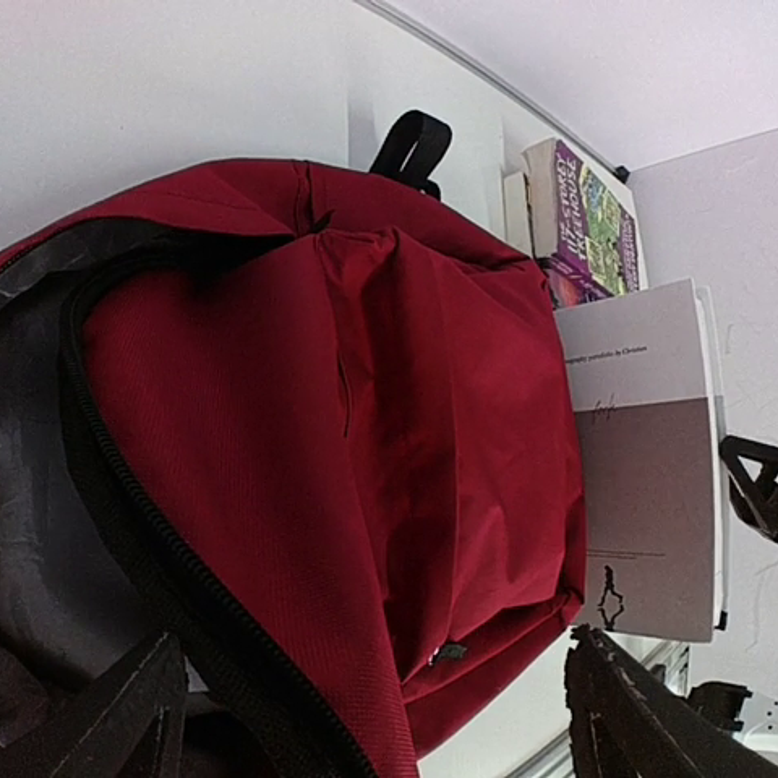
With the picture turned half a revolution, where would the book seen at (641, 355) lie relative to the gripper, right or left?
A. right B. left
B
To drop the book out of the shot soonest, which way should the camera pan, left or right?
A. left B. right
A
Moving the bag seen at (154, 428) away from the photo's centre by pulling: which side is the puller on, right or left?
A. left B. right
A
